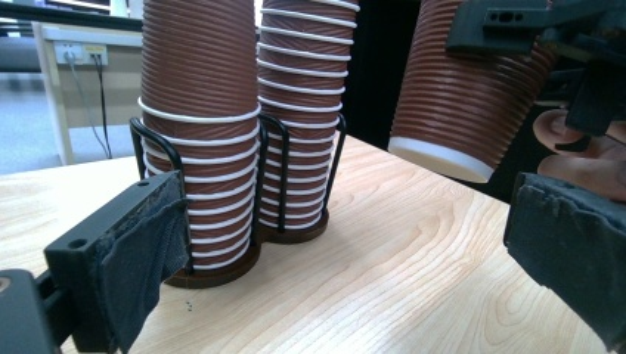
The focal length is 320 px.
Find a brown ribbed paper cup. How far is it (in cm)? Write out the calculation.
Position in the image: (468, 93)
Edge pixels: (406, 67), (520, 123)
Apparent size = sqrt((520 - 406)^2 + (123 - 67)^2) = 127 px
True size: about 6.7 cm
Depth = focal length * true size / apparent size = 320 * 6.7 / 127 = 16.9 cm
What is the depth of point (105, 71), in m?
1.349
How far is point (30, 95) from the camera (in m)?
2.766
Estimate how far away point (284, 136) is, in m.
0.288
